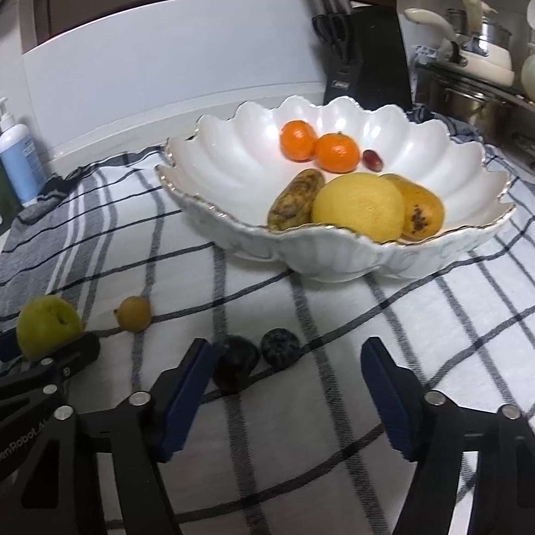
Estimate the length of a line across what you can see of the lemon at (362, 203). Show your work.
True size ≈ 5.5 cm
Edge pixels: (320, 190), (404, 217)
Size in the image = √((404 - 320)² + (217 - 190)²) = 88 px
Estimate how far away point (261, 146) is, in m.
0.294
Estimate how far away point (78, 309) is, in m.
0.170
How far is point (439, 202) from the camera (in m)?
0.181
